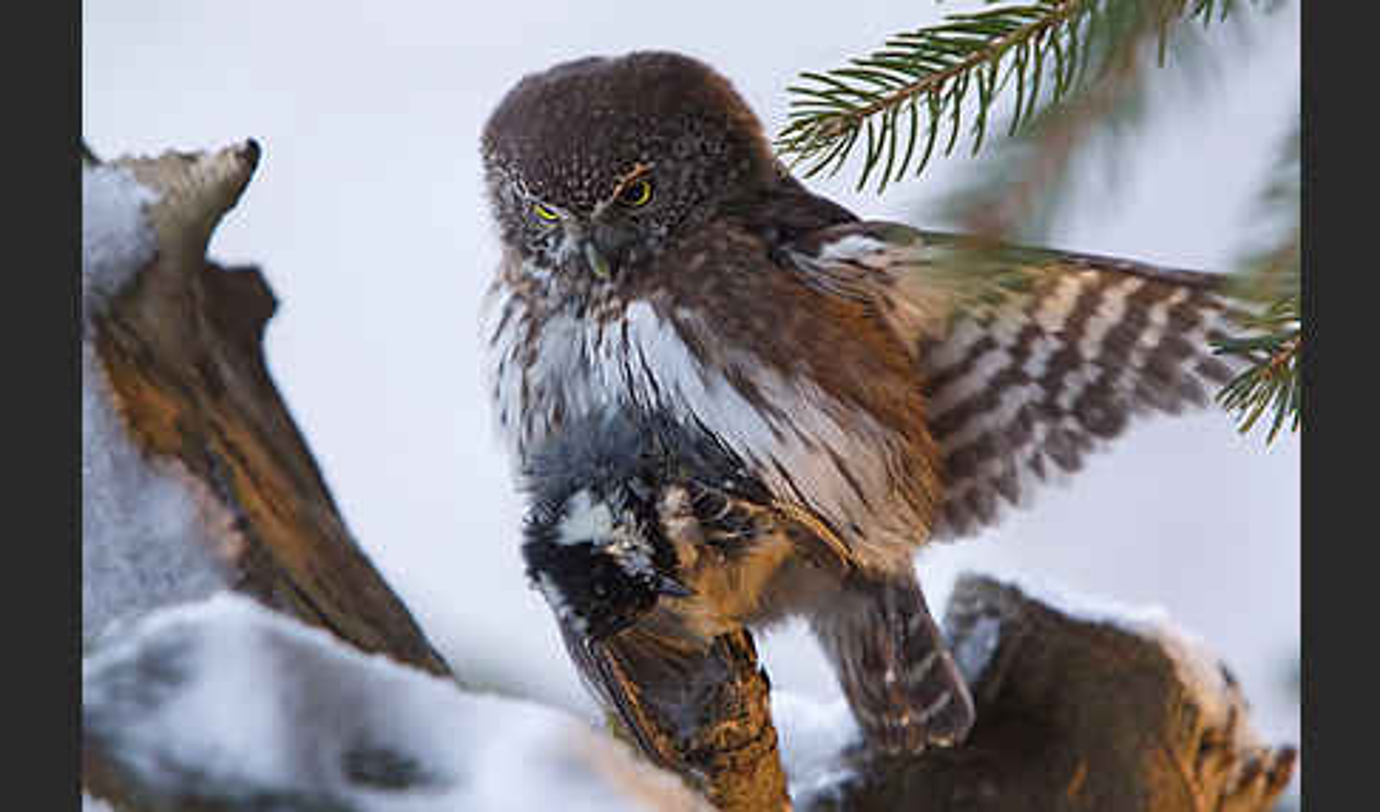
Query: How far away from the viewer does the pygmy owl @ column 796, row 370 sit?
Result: 47.0 cm
